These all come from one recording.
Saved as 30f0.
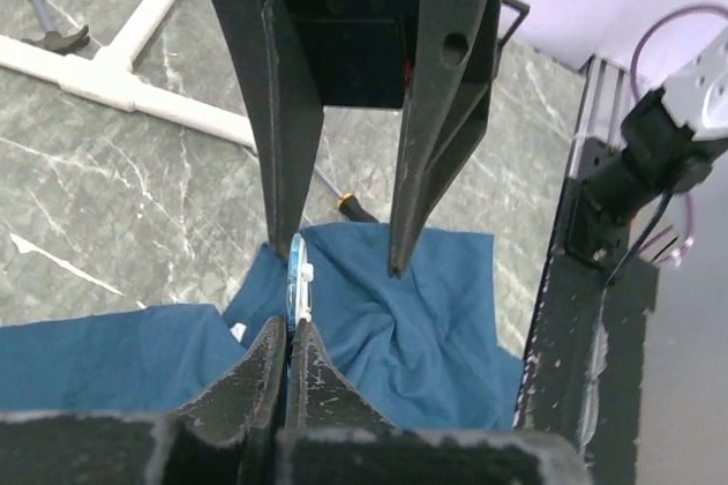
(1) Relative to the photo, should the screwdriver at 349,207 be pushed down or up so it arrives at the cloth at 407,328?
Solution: Down.
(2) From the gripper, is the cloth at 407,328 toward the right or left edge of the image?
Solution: Right.
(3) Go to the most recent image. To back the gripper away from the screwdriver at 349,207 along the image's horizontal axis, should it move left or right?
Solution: Left.
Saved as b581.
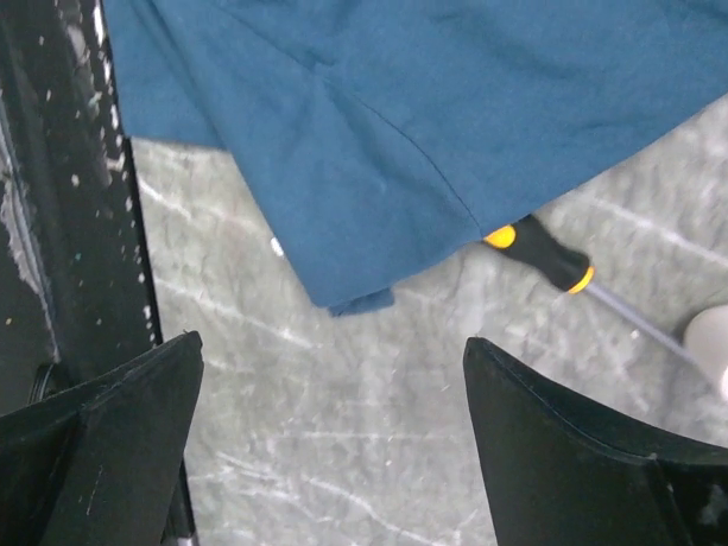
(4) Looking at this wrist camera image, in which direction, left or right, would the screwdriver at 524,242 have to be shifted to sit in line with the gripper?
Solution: Left.
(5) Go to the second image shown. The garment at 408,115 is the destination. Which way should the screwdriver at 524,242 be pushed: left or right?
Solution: Left.
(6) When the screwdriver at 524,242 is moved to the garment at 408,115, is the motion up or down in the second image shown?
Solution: Up.
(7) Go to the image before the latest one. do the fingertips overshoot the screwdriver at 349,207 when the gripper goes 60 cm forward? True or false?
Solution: True.
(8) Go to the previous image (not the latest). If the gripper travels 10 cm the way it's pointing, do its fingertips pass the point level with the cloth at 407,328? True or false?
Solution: False.
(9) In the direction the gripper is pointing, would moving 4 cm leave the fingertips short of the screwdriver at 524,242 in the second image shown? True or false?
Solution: True.
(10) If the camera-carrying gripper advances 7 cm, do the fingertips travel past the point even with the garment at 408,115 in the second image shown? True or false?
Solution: False.
